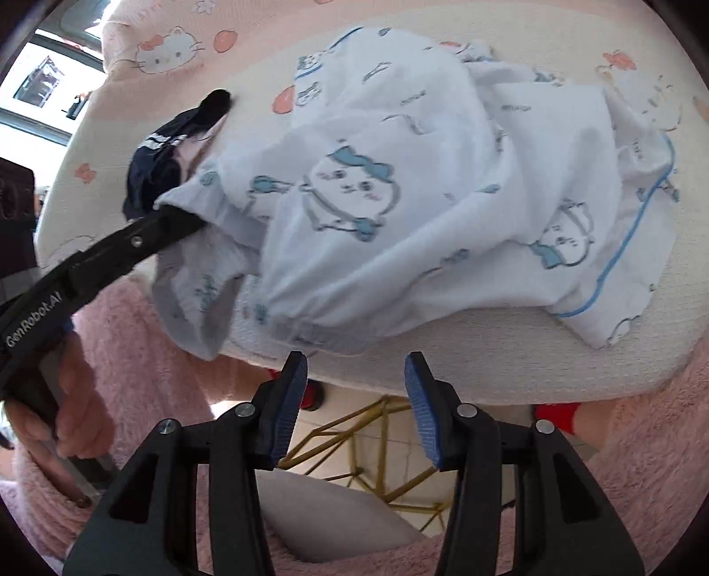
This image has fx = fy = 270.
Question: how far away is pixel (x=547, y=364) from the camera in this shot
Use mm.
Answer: 122 mm, roughly.

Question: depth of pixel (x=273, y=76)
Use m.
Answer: Looks like 0.272 m.

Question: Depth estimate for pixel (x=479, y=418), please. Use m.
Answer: Its depth is about 0.067 m.

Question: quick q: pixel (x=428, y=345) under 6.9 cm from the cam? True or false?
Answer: False.

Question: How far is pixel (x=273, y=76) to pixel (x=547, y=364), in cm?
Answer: ~43.0 cm

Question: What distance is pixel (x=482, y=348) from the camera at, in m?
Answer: 0.140 m.

